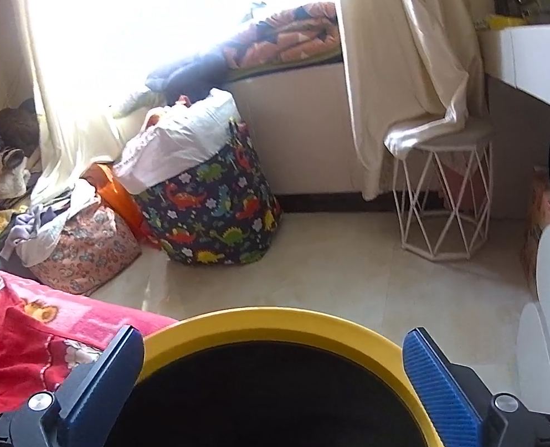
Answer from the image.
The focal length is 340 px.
depth check: the surface at (76,2) vs the surface at (504,87), which is farther
A: the surface at (76,2) B: the surface at (504,87)
-> A
Tell me the distance from the viewpoint to the surface at (25,40).
A: 127 centimeters B: 264 centimeters
-> A
Can you see whether the surface at (0,355) or the surface at (428,229) is farther from the camera?
A: the surface at (428,229) B: the surface at (0,355)
-> A
Compute the depth of the surface at (103,299) in camera coordinates.
A: 26 centimeters B: 75 centimeters C: 44 centimeters D: 129 centimeters
-> D
Looking at this photo, what's the depth of the surface at (235,65)?
A: 65 centimeters B: 129 centimeters
-> B
Find the distance between the surface at (76,2) and the surface at (25,40).
A: 16 centimeters B: 35 centimeters
-> B
